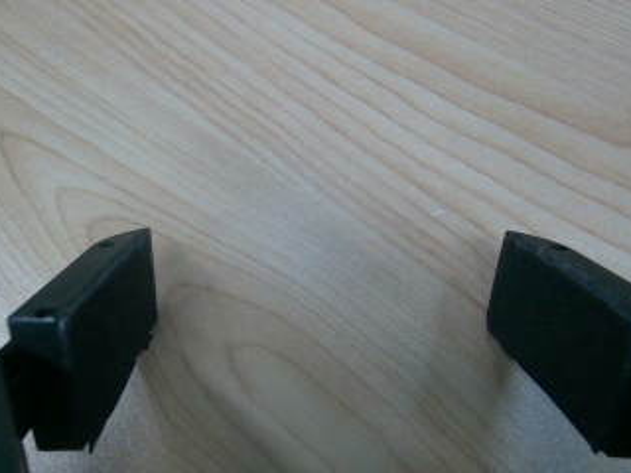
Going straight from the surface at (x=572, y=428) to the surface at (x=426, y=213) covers 0.058 m.
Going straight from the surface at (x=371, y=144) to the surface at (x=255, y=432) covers 0.085 m.
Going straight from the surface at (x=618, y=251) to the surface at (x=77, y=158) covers 0.151 m.
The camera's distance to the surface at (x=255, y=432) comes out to 0.091 m.
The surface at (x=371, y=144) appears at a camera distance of 0.129 m.
